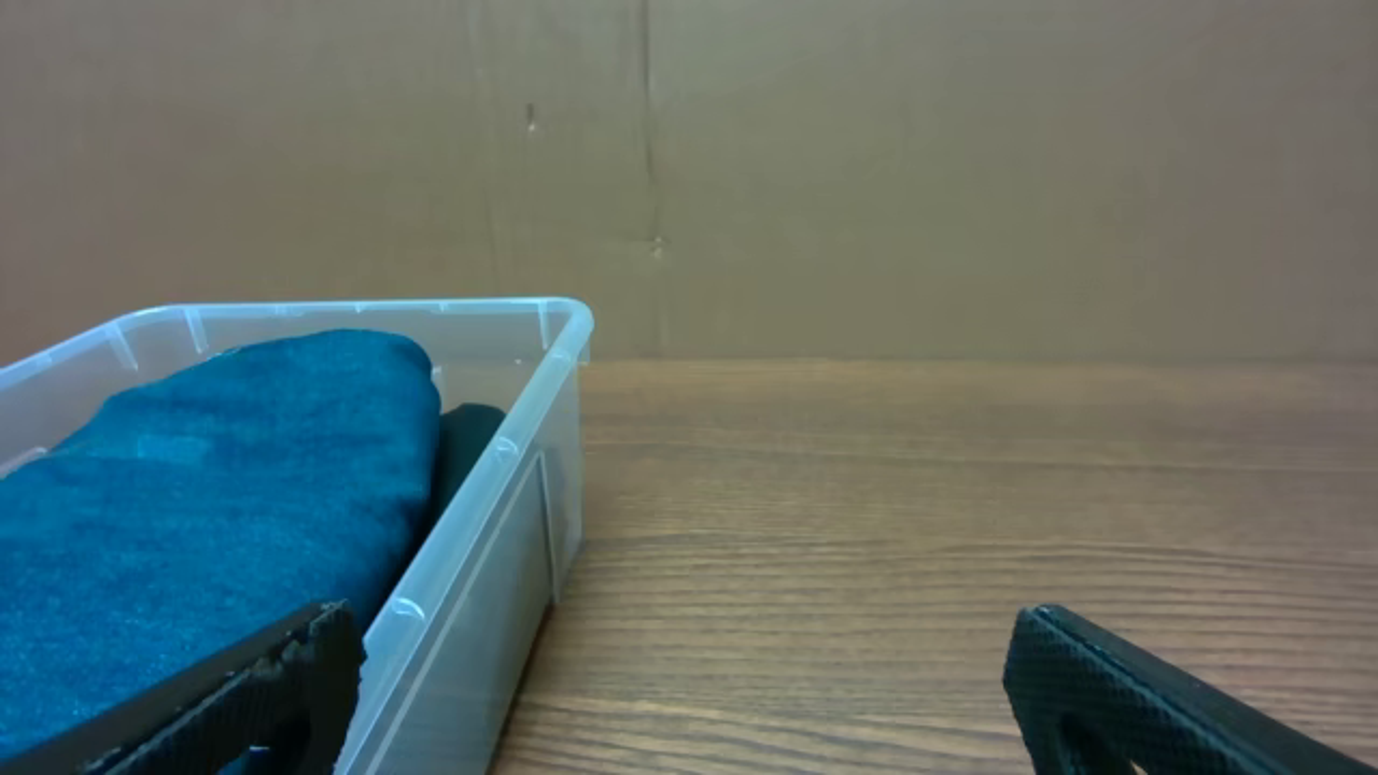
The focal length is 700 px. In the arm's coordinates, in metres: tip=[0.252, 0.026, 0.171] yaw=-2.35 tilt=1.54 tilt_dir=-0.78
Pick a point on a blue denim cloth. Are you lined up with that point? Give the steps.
Blue denim cloth: pixel (222, 506)
Where the gripper would land, going straight down: below the image
Error right in the image ≈ -0.170 m
Error up in the image ≈ 0.135 m
Image right, in the arm's axes = (cos(yaw), sin(yaw)) = (cos(-2.35), sin(-2.35)) = (-0.703, -0.711)
Image up, in the arm's axes = (-sin(yaw), cos(yaw)) = (0.711, -0.703)
Move = error right · image right + error up · image up = -0.170 · (-0.703, -0.711) + 0.135 · (0.711, -0.703) = (0.215, 0.026) m
Goal = tip + move = (0.252, 0.026) + (0.215, 0.026) = (0.467, 0.052) m
Distance to move = √(0.215² + 0.026²) = 0.217 m
Lined up (within 0.02 m)? 0.217 ≥ 0.02, so no
